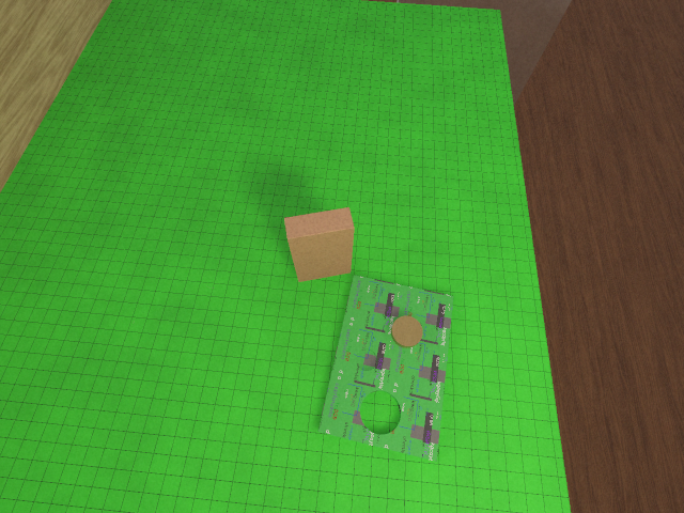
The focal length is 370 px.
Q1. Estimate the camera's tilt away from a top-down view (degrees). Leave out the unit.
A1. 25

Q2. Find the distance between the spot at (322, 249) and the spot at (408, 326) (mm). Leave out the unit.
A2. 135

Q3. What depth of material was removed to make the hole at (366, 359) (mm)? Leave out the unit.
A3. 4

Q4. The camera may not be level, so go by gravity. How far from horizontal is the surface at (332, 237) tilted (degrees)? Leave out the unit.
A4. 90

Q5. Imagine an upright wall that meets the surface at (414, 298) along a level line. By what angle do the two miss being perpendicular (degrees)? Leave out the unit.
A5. 0

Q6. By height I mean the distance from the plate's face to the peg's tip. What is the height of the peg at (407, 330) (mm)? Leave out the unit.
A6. 10

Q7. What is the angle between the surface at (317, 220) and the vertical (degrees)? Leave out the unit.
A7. 90

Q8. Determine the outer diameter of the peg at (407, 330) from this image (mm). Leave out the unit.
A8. 35

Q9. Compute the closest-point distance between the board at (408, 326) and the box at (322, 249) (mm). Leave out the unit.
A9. 7

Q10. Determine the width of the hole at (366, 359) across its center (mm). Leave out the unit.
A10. 24

